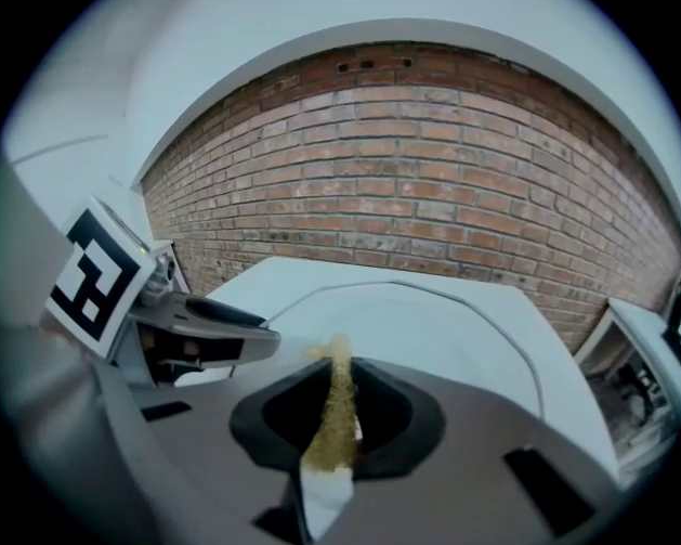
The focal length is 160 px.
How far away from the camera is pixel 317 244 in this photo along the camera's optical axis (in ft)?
1.971

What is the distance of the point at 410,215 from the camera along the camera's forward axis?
45.5cm

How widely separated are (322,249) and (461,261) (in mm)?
487

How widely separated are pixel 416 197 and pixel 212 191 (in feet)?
2.996

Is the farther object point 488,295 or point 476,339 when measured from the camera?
point 488,295

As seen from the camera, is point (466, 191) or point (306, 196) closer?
point (466, 191)

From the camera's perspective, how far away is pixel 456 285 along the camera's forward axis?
0.364 metres

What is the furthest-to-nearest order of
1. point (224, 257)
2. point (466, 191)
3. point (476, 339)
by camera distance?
point (224, 257) → point (466, 191) → point (476, 339)

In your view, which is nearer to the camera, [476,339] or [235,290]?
[476,339]

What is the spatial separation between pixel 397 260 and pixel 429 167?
0.990ft

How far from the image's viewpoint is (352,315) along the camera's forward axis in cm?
29.3

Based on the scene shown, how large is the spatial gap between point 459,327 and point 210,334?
0.346 meters

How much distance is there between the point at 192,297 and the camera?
138mm

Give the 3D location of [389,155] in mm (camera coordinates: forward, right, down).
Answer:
(401, 138, -336)

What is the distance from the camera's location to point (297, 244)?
63.1 centimetres

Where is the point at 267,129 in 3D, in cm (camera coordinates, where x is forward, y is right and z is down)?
(45.9, -26.6, -52.1)

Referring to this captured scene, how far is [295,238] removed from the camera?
623 mm

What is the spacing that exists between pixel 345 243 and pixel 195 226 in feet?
3.228

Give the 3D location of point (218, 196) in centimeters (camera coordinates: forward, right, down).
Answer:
(66.0, -60.3, -37.5)

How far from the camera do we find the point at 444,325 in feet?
0.838

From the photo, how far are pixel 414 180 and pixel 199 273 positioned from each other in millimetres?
1450

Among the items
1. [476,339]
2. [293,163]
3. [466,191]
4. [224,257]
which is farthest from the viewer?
[224,257]

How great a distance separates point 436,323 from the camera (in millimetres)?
262
